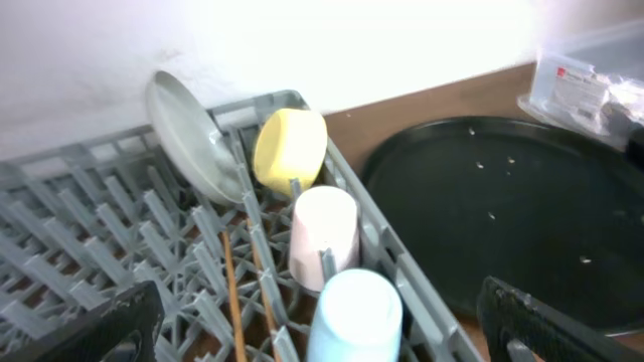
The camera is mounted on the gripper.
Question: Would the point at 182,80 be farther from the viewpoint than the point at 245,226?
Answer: yes

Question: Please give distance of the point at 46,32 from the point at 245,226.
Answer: 39.0 cm

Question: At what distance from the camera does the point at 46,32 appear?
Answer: 44.9 cm

